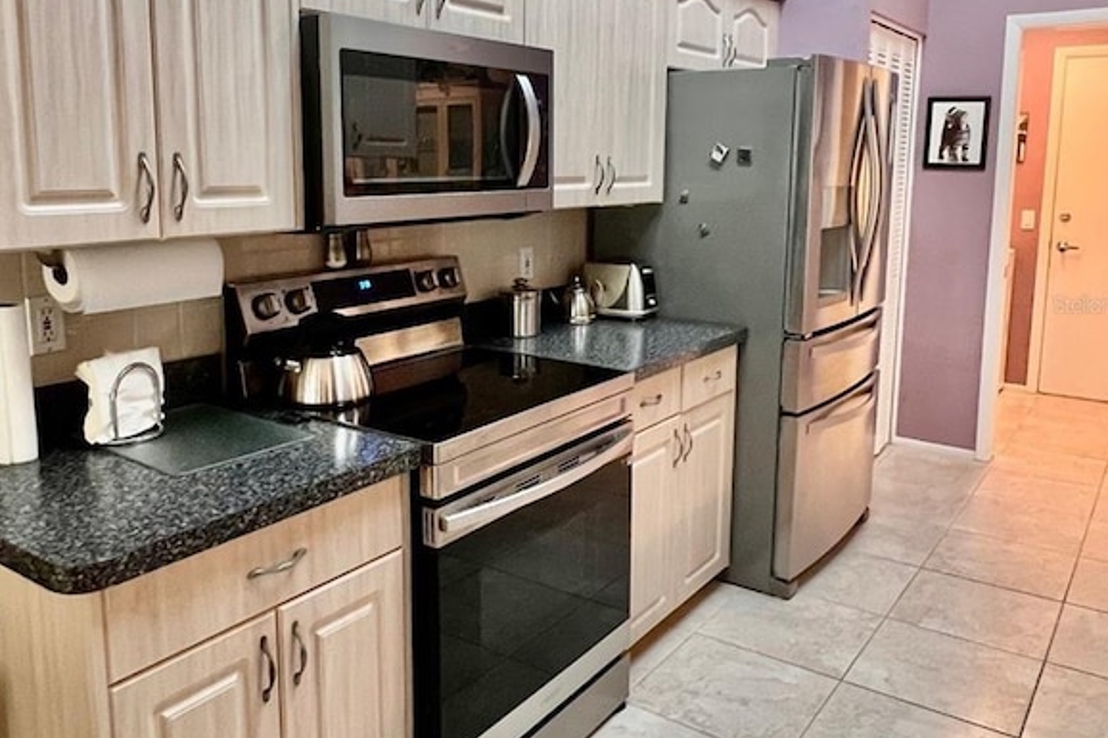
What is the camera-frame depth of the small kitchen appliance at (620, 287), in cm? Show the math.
Opposite edges: (585, 285), (655, 285)
Actual size across the view ≈ 24.7 cm
Size in the image = 655 - 585 = 70 px
Focal length ≈ 920 px
Depth = focal length · actual size / size in the image = 920 · 24.7 / 70 = 324.6 cm
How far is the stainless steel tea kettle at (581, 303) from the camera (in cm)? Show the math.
Opposite edges: (574, 275), (582, 326)
Actual size across the view ≈ 17.6 cm
Size in the image = √((582 - 574)² + (326 - 275)²) = 52 px
Depth = focal length · actual size / size in the image = 920 · 17.6 / 52 = 311.4 cm
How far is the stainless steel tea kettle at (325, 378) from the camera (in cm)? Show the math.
Opposite edges: (279, 381), (373, 381)
Actual size across the view ≈ 20.9 cm
Size in the image = 373 - 279 = 94 px
Depth = focal length · actual size / size in the image = 920 · 20.9 / 94 = 204.6 cm
